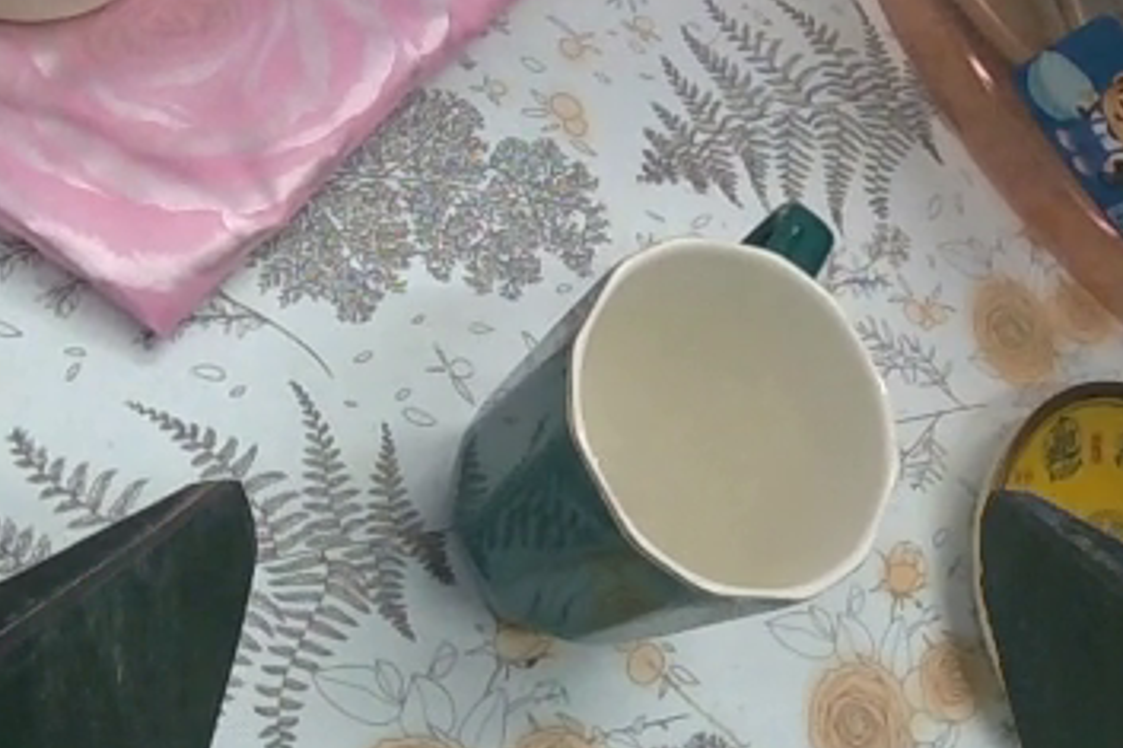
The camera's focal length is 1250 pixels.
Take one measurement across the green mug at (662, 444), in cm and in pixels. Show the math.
True size ≈ 11.7 cm
Endpoints: (455, 510), (879, 376)
Size in the image = √((879 − 455)² + (510 − 376)²) = 445 px
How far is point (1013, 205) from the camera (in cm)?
48.9
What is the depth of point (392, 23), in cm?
37.6
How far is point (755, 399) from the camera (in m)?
0.289
